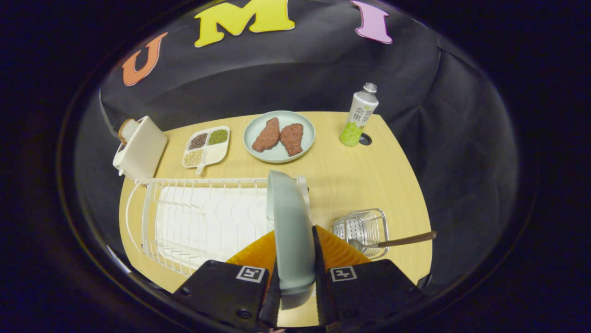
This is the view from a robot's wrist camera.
Work out how far the point at (225,244) is from the camera's viewpoint.
Options: 11.2cm | 17.3cm | 26.8cm
26.8cm
The point at (282,277) is less than 2.8cm from camera, true?
Options: Yes | No
No
Let me know the depth of the point at (205,106).
Options: 48.4cm | 301.7cm | 163.9cm | 89.1cm
48.4cm
which of the point at (297,139) and the point at (413,103) does the camera see from farther away
Options: the point at (413,103) | the point at (297,139)
the point at (413,103)
what is distance of the point at (349,181) to the camera
Options: 74.9cm | 292.5cm | 37.9cm | 148.0cm
37.9cm
In three-dimensional space, how far apart are the point at (349,181) and the point at (282,277)?
Options: 34.6cm | 18.8cm | 10.2cm | 63.7cm
34.6cm
How far from the camera would you say the point at (392,148) is?
Options: 181.3cm | 45.8cm | 91.2cm | 360.6cm
45.8cm
From the point at (413,103), how far is the point at (392,148)?
Options: 31.4cm | 91.2cm | 63.9cm | 44.8cm
44.8cm
